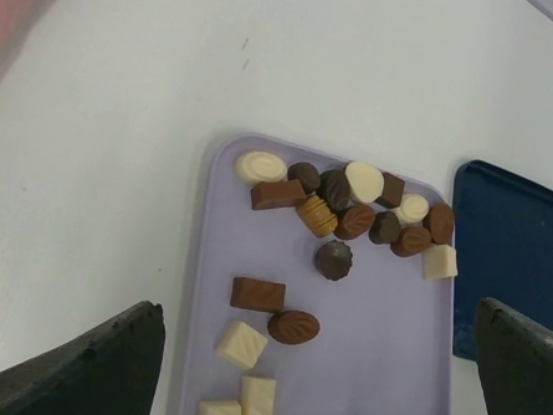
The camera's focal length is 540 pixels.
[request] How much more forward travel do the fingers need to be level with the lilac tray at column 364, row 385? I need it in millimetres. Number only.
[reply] 95
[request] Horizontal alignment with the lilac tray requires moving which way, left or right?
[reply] right
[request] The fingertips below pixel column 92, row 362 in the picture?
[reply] no
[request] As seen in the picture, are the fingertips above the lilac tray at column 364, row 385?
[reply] yes
